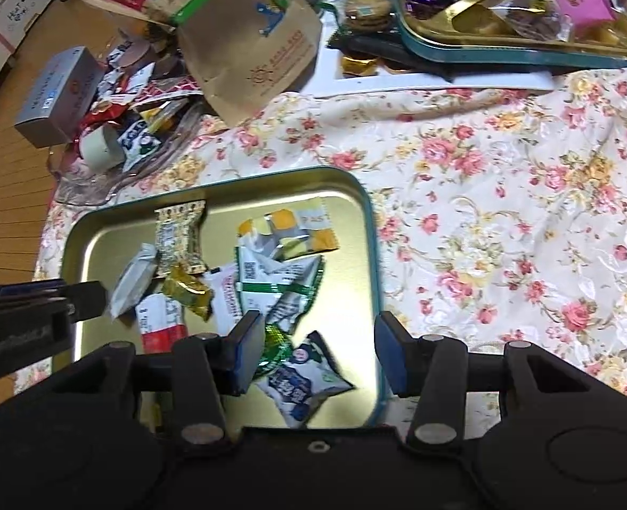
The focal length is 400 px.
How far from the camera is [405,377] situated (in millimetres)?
99

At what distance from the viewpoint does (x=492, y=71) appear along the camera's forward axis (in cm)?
30.5

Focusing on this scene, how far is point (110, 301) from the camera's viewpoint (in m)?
0.35

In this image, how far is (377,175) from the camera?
1.053 ft

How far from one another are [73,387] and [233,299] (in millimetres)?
231

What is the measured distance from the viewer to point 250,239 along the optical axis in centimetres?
32.0

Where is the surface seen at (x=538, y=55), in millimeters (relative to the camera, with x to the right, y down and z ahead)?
(197, -169, 273)

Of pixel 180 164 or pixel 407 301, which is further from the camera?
pixel 180 164

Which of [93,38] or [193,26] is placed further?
[93,38]

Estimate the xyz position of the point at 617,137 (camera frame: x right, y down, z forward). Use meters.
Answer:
(0.270, -0.098, 0.265)

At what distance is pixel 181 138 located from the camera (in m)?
0.36

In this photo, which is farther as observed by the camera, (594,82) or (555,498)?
(594,82)

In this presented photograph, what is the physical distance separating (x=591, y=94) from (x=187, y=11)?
1.222 feet

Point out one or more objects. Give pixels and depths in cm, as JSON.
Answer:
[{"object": "table", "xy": [552, 204], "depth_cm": 27.0}]

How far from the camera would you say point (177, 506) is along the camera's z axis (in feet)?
0.14

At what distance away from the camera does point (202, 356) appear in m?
0.09

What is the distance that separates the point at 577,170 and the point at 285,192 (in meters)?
0.25

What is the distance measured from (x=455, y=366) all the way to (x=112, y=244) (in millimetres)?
377
